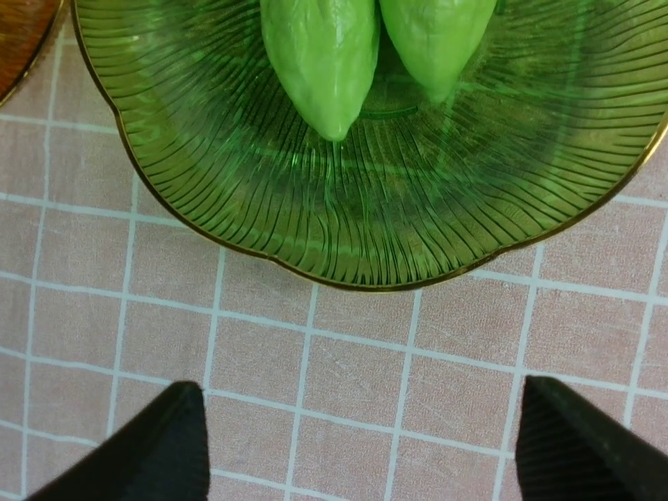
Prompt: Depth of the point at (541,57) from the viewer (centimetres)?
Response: 27.0

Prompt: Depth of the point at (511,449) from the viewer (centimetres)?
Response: 28.7

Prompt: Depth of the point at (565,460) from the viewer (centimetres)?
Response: 9.5

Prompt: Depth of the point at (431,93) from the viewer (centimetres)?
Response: 26.5

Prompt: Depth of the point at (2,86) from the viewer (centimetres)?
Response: 32.3

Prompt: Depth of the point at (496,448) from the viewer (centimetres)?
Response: 28.9

